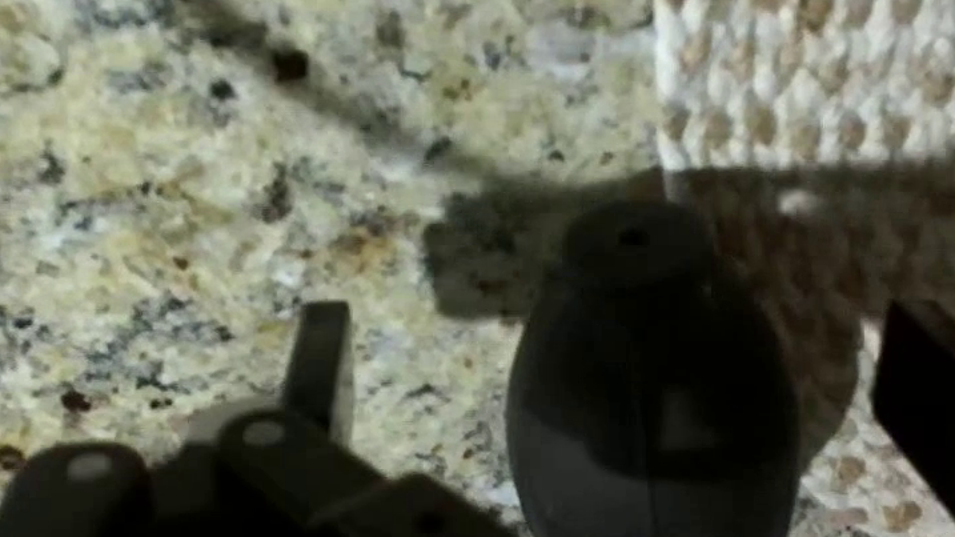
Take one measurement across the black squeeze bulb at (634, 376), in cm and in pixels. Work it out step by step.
Physical size ~ 4.6 cm
Edge pixels: (509, 381), (786, 370)
Apparent size = sqrt((786 - 509)**2 + (381 - 370)**2) = 277 px
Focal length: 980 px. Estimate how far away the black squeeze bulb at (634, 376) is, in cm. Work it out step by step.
Distance from the camera = focal length * physical size / apparent size = 980 * 4.6 / 277 = 16.3 cm
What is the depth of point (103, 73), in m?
0.159
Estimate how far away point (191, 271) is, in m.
0.181
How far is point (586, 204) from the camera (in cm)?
18.4
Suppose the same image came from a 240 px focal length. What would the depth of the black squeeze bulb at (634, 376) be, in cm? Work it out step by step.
Distance from the camera = focal length * physical size / apparent size = 240 * 4.6 / 277 = 4.0 cm
